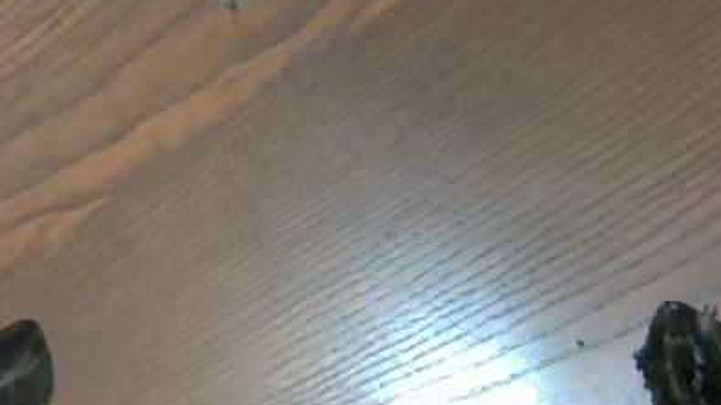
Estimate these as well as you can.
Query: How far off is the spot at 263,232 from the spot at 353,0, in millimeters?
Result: 109 mm
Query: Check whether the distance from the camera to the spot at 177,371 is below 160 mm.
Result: no
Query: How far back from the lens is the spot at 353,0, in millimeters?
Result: 242 mm
